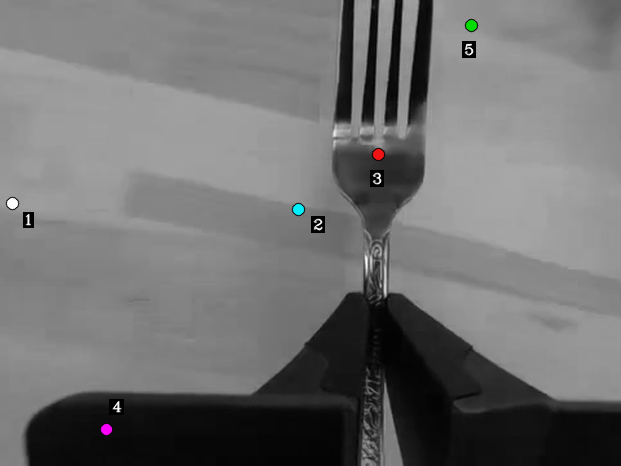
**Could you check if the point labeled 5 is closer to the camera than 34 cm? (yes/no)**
yes

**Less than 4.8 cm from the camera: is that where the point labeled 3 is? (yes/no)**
no

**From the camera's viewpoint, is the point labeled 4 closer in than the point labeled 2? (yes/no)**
yes

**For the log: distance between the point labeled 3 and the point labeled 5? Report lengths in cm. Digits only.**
8.4

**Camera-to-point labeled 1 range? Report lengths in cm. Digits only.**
13.4

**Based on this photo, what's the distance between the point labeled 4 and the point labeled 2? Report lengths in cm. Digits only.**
11.2

